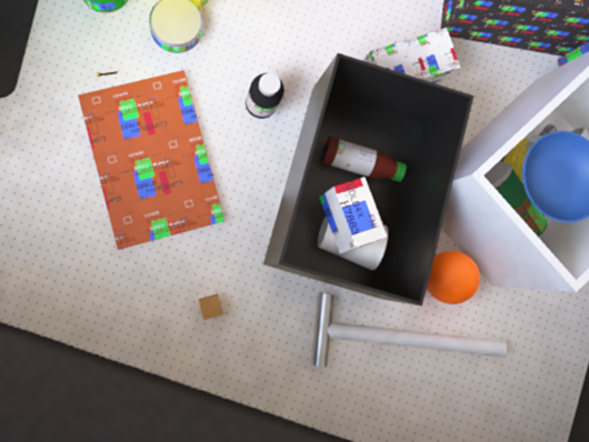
Query: How far back from the lens is the bowl seen at (x=565, y=177)?
(A) 42.9 cm (B) 90.9 cm
Result: B
Query: depth of the box seen at (x=419, y=57)
(A) 167.6 cm (B) 96.0 cm
Result: B
Query: For this image, determine the depth of the hammer seen at (x=389, y=337).
(A) 171.2 cm (B) 528.8 cm (C) 300.9 cm (D) 97.4 cm
Result: D
Query: Please compute the straight-line distance between the box seen at (x=419, y=57) and the bowl seen at (x=565, y=177).
(A) 27.5 cm (B) 49.3 cm
Result: A
Query: Give the depth of the point at (x=227, y=42) relative to the camera.
(A) 50.6 cm (B) 99.0 cm
Result: B
Query: Please compute the straight-line distance between the hammer seen at (x=389, y=337) and the point at (x=410, y=134).
(A) 17.2 cm (B) 32.9 cm (C) 63.0 cm
Result: B
